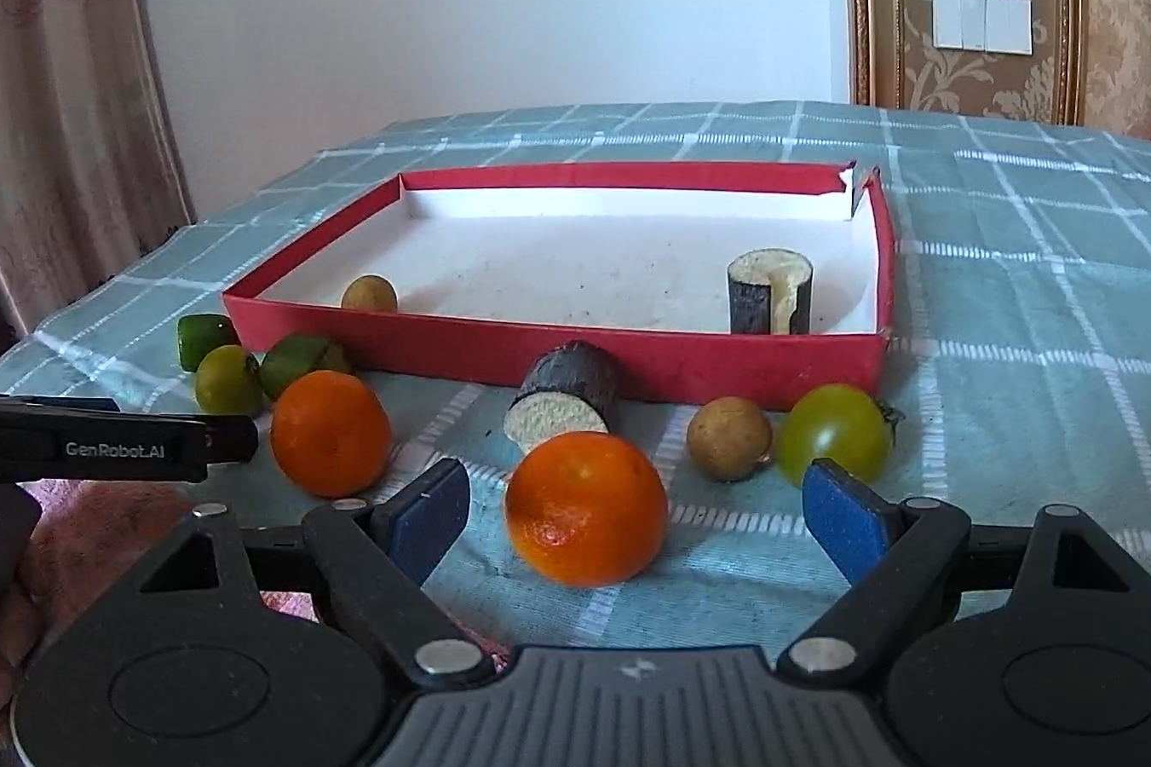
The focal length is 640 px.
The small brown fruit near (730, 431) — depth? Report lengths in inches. 7.6 inches
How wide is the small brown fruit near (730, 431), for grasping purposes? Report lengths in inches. 1.0 inches
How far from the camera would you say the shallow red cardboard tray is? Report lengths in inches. 8.9 inches
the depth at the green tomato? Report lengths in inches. 7.0 inches
